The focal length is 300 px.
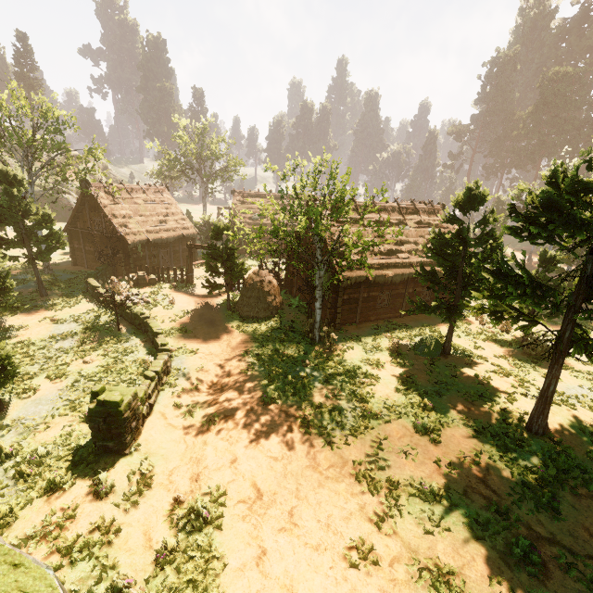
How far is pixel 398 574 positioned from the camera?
22.7ft

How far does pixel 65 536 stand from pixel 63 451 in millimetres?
3310

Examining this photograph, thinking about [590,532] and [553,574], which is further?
[590,532]

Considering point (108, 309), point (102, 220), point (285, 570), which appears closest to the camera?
point (285, 570)

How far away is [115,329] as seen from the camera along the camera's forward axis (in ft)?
59.0

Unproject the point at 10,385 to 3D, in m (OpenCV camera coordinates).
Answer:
(-12.28, 3.84, 12.73)

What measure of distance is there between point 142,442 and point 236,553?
16.9ft

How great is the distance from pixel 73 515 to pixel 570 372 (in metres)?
22.6

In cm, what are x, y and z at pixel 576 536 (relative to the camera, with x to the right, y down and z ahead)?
(724, 618, 766)

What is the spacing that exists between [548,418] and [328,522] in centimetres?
954

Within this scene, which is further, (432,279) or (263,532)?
(432,279)

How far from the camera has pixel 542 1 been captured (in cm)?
7175

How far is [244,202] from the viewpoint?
39.8m

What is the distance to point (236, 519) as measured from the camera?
8.14 metres

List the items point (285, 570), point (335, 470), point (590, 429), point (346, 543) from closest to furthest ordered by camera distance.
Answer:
1. point (285, 570)
2. point (346, 543)
3. point (335, 470)
4. point (590, 429)

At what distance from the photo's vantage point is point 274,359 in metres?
15.9

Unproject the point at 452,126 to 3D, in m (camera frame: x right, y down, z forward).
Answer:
(37.09, -40.39, 70.44)

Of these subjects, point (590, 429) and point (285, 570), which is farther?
point (590, 429)

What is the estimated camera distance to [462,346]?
1855 cm

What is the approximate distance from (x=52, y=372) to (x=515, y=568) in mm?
18063

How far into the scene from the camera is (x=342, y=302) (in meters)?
19.2

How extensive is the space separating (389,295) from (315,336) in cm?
675

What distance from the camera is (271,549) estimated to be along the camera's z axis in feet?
24.3
